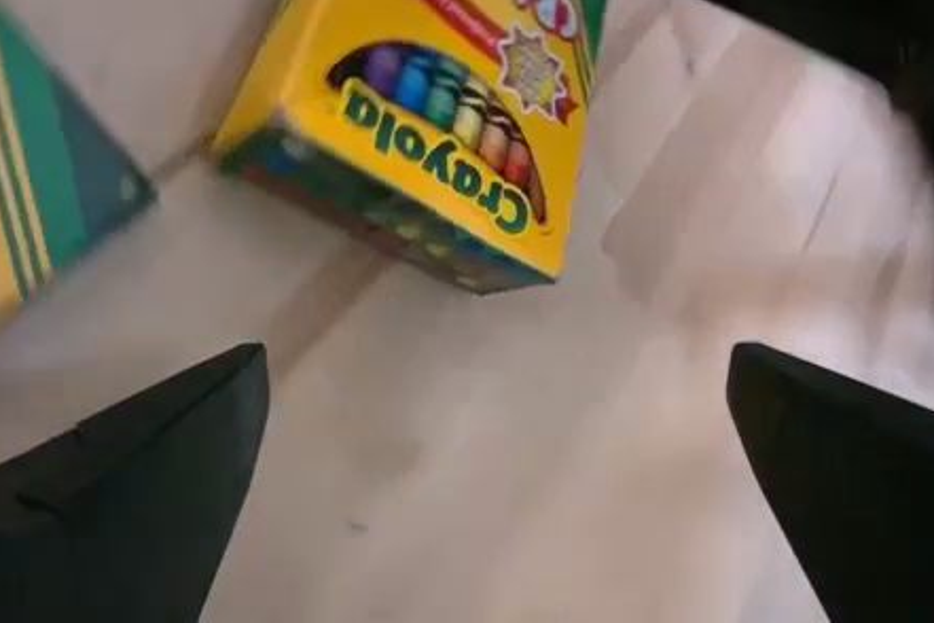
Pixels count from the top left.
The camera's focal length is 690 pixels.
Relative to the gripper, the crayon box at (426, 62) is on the left.
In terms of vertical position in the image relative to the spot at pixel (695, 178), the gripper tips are further down.
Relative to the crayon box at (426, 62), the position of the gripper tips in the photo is lower.
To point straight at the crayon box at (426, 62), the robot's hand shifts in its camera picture up.
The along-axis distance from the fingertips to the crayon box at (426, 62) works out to 4.5 cm.
